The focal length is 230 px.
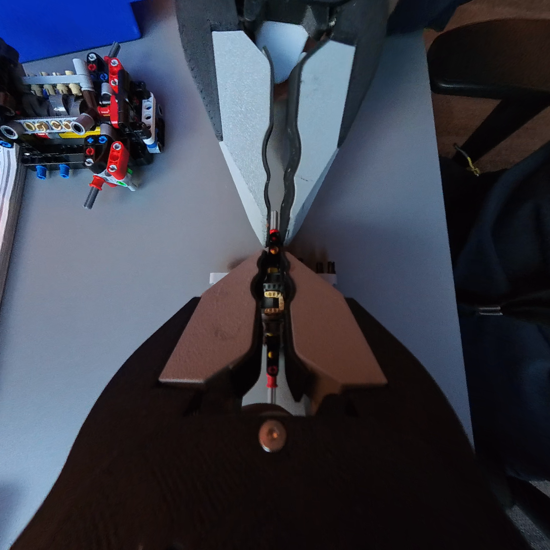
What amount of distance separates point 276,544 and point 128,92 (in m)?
0.224

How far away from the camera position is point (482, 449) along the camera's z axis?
0.274 meters

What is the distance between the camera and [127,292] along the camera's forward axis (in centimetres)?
16.4

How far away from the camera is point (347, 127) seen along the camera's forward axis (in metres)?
0.120

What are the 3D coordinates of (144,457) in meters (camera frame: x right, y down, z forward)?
(-0.026, 0.037, 0.046)

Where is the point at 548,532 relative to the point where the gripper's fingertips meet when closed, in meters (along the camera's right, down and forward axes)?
(0.339, 0.334, 0.133)

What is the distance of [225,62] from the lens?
0.102m

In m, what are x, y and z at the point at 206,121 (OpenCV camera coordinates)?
(-0.056, -0.126, 0.189)

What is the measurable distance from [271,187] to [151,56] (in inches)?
6.02

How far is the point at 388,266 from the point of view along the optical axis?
0.182 metres

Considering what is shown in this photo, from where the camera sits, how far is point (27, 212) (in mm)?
167

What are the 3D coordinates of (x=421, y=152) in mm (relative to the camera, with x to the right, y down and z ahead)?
(127, -106, 200)

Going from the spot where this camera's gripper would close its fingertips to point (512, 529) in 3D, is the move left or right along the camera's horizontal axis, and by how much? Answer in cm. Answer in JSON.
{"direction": "right", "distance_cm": 4.3}

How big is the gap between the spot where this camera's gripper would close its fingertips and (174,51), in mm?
200

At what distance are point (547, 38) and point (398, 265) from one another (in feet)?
1.118

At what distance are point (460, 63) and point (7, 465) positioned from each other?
0.521m

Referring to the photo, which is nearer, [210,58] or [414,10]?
[210,58]

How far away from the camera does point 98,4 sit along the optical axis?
16.7 centimetres

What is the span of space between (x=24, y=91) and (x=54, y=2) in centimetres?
7.0

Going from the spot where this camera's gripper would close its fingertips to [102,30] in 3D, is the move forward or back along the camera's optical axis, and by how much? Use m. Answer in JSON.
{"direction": "forward", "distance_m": 0.030}

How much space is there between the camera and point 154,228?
0.566 ft

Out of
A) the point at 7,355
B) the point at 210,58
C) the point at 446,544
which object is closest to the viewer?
the point at 446,544

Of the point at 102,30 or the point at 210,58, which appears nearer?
the point at 210,58

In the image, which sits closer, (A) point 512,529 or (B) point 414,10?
(A) point 512,529

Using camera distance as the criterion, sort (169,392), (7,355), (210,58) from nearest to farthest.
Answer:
(169,392), (210,58), (7,355)

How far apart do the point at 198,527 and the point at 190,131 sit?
224 mm

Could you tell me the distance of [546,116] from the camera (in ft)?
3.595
